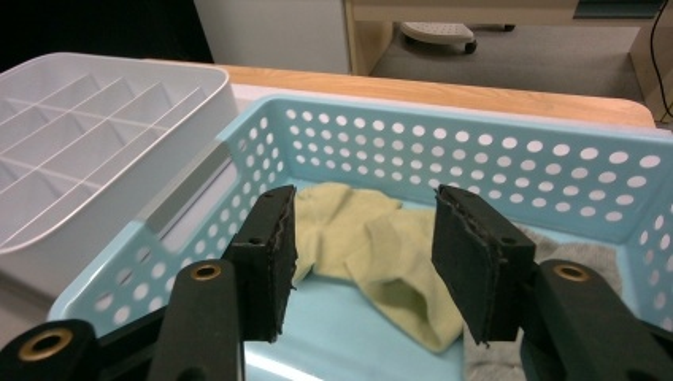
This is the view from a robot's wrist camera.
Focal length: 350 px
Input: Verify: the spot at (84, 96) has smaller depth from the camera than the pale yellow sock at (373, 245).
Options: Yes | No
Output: No
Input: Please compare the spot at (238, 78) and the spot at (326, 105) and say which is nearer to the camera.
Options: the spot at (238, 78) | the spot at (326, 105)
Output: the spot at (326, 105)
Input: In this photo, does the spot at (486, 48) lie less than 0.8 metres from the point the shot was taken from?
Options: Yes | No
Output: No
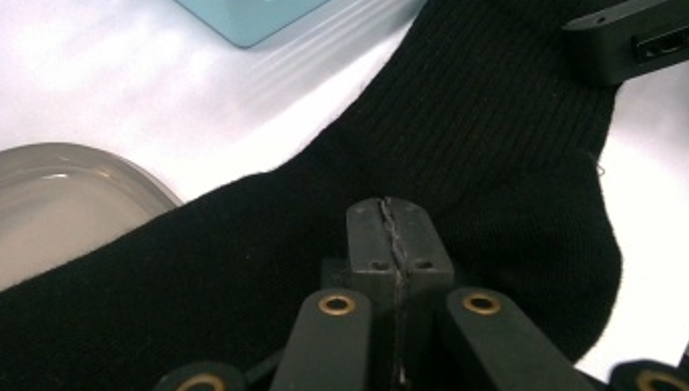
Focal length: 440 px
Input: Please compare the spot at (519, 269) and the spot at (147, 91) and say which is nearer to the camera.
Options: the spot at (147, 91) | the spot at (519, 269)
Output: the spot at (519, 269)
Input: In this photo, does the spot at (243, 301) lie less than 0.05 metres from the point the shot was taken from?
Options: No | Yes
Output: No
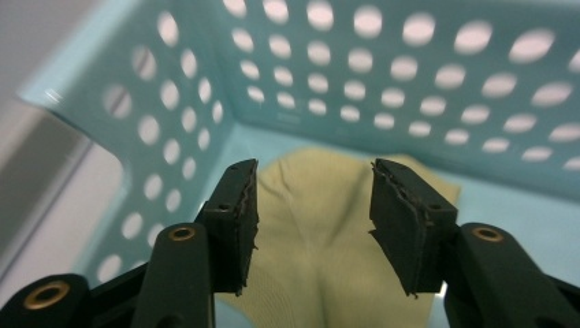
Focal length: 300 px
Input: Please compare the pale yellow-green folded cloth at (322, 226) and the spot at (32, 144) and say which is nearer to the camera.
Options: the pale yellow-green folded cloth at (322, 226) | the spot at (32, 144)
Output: the spot at (32, 144)
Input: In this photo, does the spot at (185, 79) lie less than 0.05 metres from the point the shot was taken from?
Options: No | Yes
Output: No
